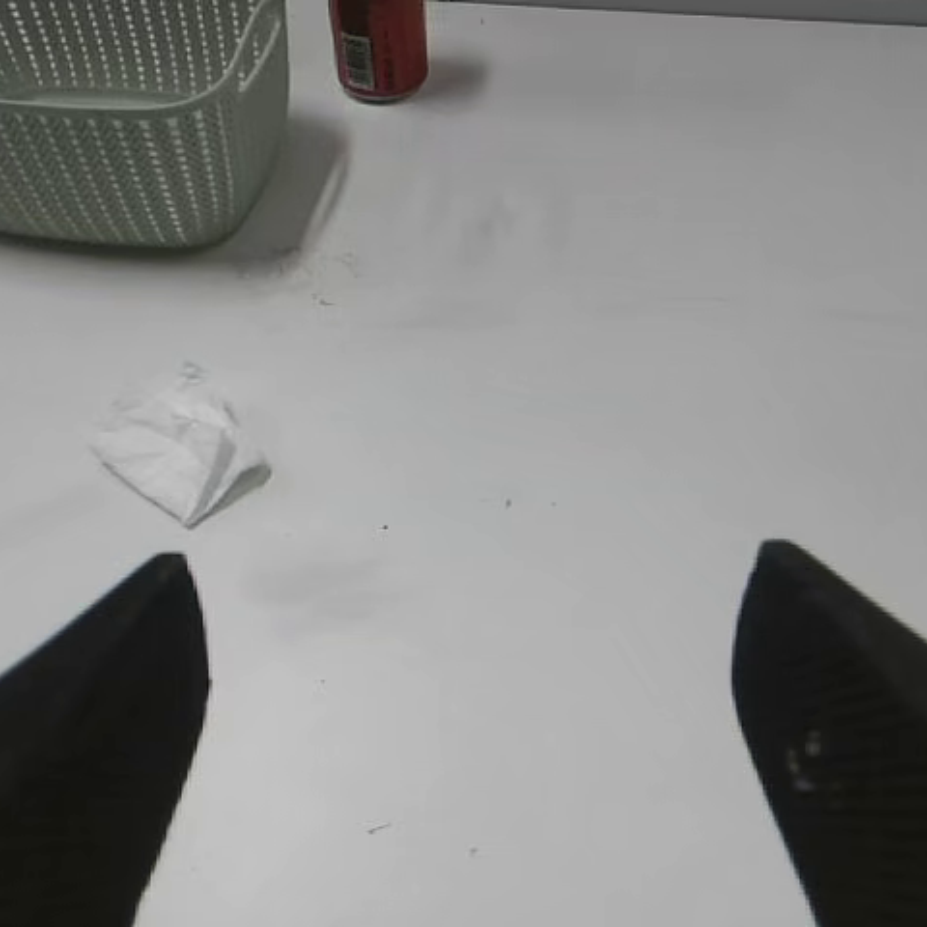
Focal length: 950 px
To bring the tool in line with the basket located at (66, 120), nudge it left.
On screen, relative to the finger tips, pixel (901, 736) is lower.
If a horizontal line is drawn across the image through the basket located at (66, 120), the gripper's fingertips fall below it.
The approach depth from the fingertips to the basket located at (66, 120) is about 0.32 m.
